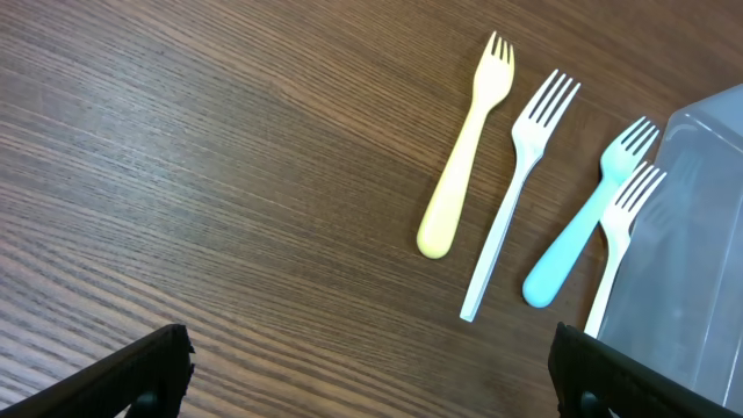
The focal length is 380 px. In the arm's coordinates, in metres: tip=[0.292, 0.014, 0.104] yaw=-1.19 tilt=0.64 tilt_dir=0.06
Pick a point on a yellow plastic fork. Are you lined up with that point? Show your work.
Yellow plastic fork: at (464, 164)
Spot straight below the gripper: (321, 301)
Offset right in the image ≈ 0.087 m
Offset up in the image ≈ 0.083 m
Image right, in the arm's axes = (cos(yaw), sin(yaw)) = (cos(-1.19), sin(-1.19)) = (0.372, -0.928)
Image up, in the arm's axes = (-sin(yaw), cos(yaw)) = (0.928, 0.372)
Move = offset right × image right + offset up × image up = 0.087 × (0.372, -0.928) + 0.083 × (0.928, 0.372) = (0.109, -0.050) m
New position = tip + move = (0.292, 0.014) + (0.109, -0.050) = (0.401, -0.036) m
Length of the move = √(0.109² + (-0.050)²) = 0.120 m
Lined up (within 0.02 m)? 0.120 ≥ 0.02, so no
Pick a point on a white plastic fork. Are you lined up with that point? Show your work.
White plastic fork: at (512, 197)
Spot straight below the gripper: (321, 301)
Offset right in the image ≈ 0.123 m
Offset up in the image ≈ 0.064 m
Image right, in the arm's axes = (cos(yaw), sin(yaw)) = (cos(-1.19), sin(-1.19)) = (0.372, -0.928)
Image up, in the arm's axes = (-sin(yaw), cos(yaw)) = (0.928, 0.372)
Move = offset right × image right + offset up × image up = 0.123 × (0.372, -0.928) + 0.064 × (0.928, 0.372) = (0.105, -0.090) m
New position = tip + move = (0.292, 0.014) + (0.105, -0.090) = (0.397, -0.076) m
Length of the move = √(0.105² + (-0.090)²) = 0.138 m
Lined up (within 0.02 m)? 0.138 ≥ 0.02, so no
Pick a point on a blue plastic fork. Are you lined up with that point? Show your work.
Blue plastic fork: at (581, 237)
Spot straight below the gripper: (321, 301)
Offset right in the image ≈ 0.170 m
Offset up in the image ≈ 0.039 m
Image right, in the arm's axes = (cos(yaw), sin(yaw)) = (cos(-1.19), sin(-1.19)) = (0.372, -0.928)
Image up, in the arm's axes = (-sin(yaw), cos(yaw)) = (0.928, 0.372)
Move = offset right × image right + offset up × image up = 0.170 × (0.372, -0.928) + 0.039 × (0.928, 0.372) = (0.099, -0.143) m
New position = tip + move = (0.292, 0.014) + (0.099, -0.143) = (0.391, -0.129) m
Length of the move = √(0.099² + (-0.143)²) = 0.174 m
Lined up (within 0.02 m)? 0.174 ≥ 0.02, so no
